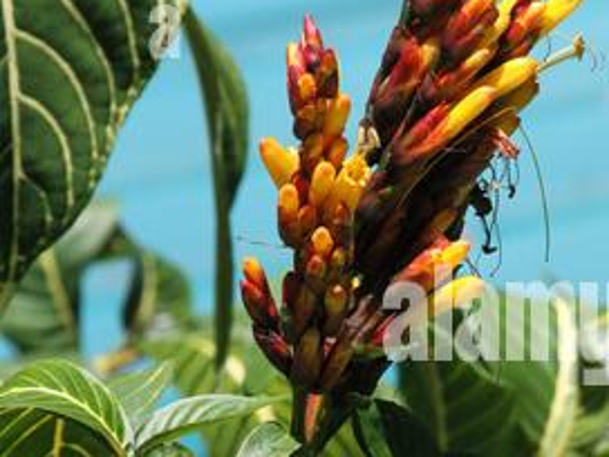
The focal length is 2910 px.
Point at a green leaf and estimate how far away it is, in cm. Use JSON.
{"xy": [222, 160], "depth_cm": 108.6}
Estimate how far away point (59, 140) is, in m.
0.91
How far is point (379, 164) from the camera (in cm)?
85.0
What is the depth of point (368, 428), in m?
0.94
